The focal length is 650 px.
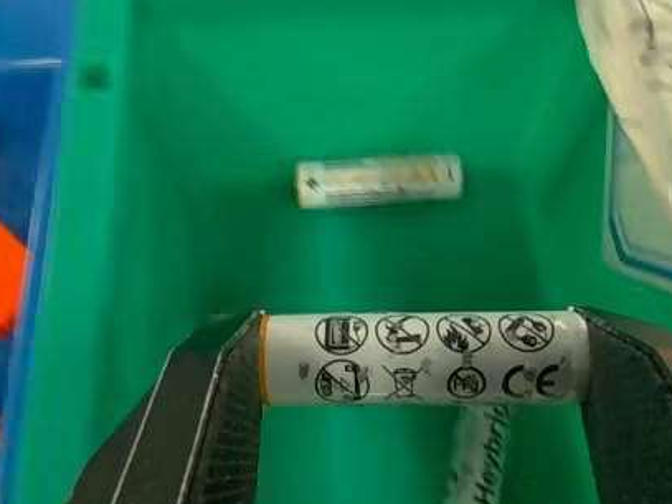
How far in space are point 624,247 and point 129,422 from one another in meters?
0.115

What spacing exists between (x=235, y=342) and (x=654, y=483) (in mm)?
51

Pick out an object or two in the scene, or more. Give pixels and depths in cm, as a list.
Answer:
- green bin (93, 255): 11.8 cm

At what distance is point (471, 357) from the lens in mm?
95

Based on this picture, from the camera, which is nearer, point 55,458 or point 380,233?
point 55,458

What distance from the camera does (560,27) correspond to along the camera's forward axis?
0.160m

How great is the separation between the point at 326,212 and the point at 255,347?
121 mm

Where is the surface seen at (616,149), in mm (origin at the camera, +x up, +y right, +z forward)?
(22, 61, 145)

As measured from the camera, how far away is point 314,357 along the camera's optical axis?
0.314ft

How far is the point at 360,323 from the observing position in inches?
3.86

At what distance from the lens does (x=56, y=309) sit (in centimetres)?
11.4

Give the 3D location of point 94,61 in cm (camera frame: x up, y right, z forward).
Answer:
(4.0, -5.1, 13.7)

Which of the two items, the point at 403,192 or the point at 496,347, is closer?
the point at 496,347

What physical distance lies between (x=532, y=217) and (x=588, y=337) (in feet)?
0.382

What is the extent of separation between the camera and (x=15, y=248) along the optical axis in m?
0.195

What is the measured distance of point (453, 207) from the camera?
0.688 ft

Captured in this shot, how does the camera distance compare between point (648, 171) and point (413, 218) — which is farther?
point (413, 218)

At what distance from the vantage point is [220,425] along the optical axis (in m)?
0.068
